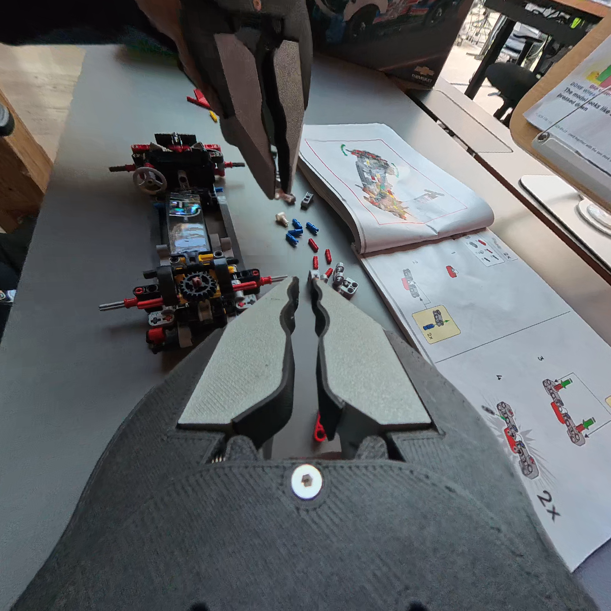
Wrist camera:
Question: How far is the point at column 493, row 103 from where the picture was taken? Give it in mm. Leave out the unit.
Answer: 2328

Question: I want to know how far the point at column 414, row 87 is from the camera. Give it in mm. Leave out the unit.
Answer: 576

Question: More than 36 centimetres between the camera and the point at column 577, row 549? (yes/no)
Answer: no

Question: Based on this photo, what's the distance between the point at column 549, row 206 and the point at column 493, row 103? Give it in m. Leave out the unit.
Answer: 2.913

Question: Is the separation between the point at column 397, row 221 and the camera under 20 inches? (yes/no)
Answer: yes

